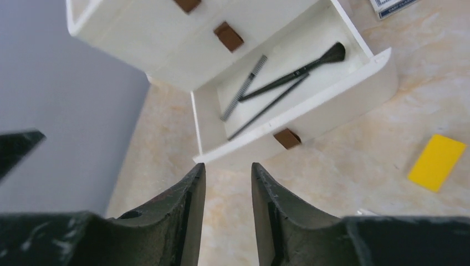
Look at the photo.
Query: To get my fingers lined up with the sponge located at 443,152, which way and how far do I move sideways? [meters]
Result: Maybe 0.195 m right.
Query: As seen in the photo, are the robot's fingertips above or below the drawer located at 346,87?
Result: The robot's fingertips appear below the drawer located at 346,87 in the photo.
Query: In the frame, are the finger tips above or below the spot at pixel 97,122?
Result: In the frame, the finger tips are below the spot at pixel 97,122.
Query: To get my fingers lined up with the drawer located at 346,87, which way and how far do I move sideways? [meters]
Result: Maybe 0.115 m right.
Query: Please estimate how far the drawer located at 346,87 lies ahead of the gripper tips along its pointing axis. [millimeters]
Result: I'd say 108 mm.
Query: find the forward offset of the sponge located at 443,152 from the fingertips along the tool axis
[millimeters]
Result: Around 47 mm forward.
